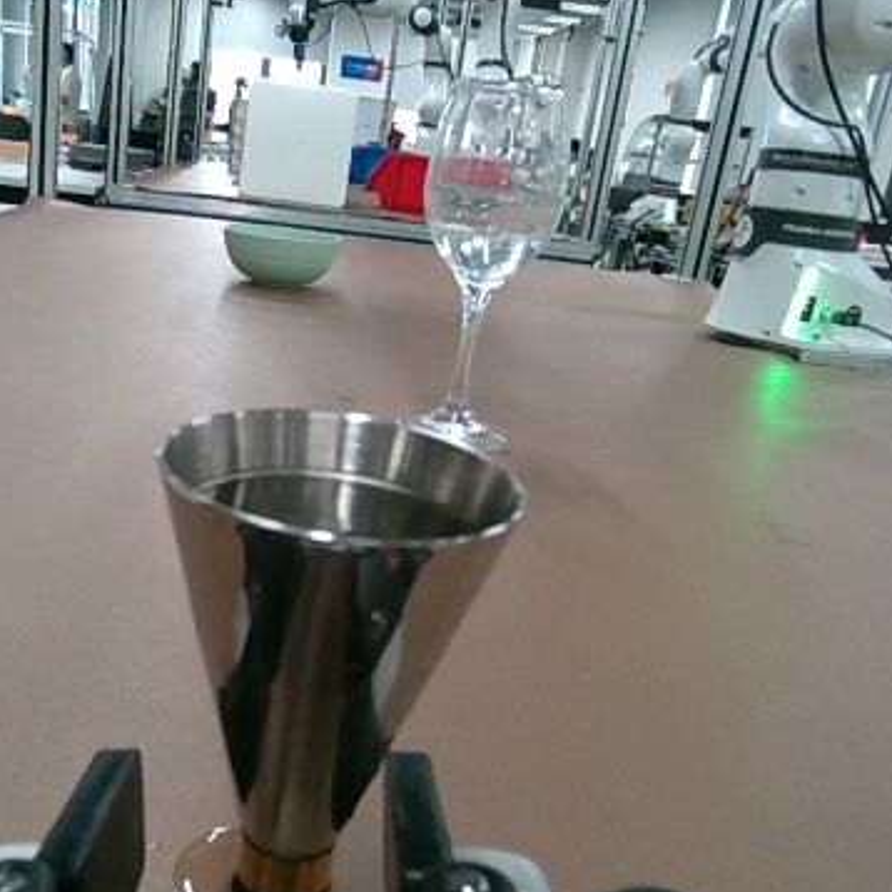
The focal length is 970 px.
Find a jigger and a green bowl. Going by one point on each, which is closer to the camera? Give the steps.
Jigger: pixel (370, 581), depth ≈ 10.6 cm
Green bowl: pixel (287, 257), depth ≈ 104.4 cm
Depths: 10.6 < 104.4
Closer to the camera: jigger
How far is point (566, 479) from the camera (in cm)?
52.1
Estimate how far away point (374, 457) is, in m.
0.143
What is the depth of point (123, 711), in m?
0.268
